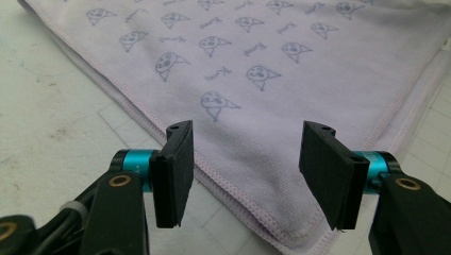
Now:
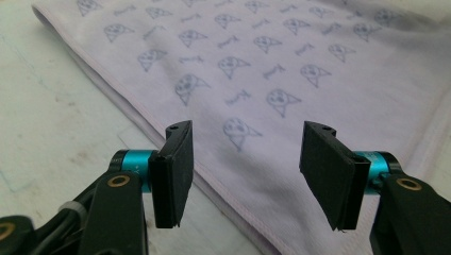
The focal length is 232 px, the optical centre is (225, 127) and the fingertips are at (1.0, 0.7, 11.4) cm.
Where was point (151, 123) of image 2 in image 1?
[131, 100]
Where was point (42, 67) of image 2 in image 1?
[23, 51]
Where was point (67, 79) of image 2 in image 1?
[49, 61]
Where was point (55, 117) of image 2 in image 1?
[36, 97]
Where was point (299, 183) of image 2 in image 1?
[273, 149]
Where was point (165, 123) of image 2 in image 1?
[144, 99]
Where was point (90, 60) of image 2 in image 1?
[72, 42]
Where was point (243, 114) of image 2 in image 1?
[221, 88]
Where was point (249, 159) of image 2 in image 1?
[225, 129]
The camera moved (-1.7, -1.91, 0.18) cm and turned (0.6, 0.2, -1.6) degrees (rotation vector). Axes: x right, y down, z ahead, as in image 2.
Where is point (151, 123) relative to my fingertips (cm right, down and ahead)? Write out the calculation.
Same point in image 1: (131, 100)
Lens distortion: small
With the camera's turn undone = (131, 100) rotated by (-0.6, -0.2, 1.6) degrees = (131, 100)
Parallax in y = 100 - 123 = -23 px
Pixels from centre = 100 - 127 = -27 px
Depth = (focal length × move down - pixels from centre × move ahead) / parallax = (232 × (-1.91) - (-27) × 0.18) / (-23) = (-443.12 - (-4.86)) / (-23) = -438.26 / (-23) = 19.1 cm
Right of the camera = (x - centre x) × depth / focal length = (151 - 225) × 19.1 / 232 = -6.1 cm
Down from the camera = (y - centre y) × depth / focal length = (123 - 127) × 19.1 / 232 = -0.3 cm
From the fingertips = (right, down, depth) - fingertips = (-6.1, -0.3, 19.1) - (1.0, 0.7, 11.4) = (-7.1, -1.0, 7.7) cm
Between the fingers? no
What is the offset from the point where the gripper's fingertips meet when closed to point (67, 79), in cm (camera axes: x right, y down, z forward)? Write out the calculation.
Same point in image 1: (49, 61)
Lens distortion: small
With the camera's turn undone = (49, 61) rotated by (-0.6, -0.2, 1.6) degrees = (50, 59)
Parallax in y = 59 - 79 = -20 px
Pixels from centre = 59 - 127 = -68 px
Depth = (focal length × move down - pixels from centre × move ahead) / parallax = (232 × (-1.91) - (-68) × 0.18) / (-20) = (-443.12 - (-12.24)) / (-20) = -430.88 / (-20) = 21.5 cm
Right of the camera ≈ -14.8 cm
Down from the camera ≈ -4.6 cm
From the fingertips = (right, down, depth) - fingertips = (-14.8, -4.6, 21.5) - (1.0, 0.7, 11.4) = (-15.8, -5.3, 10.1) cm
Between the fingers? no
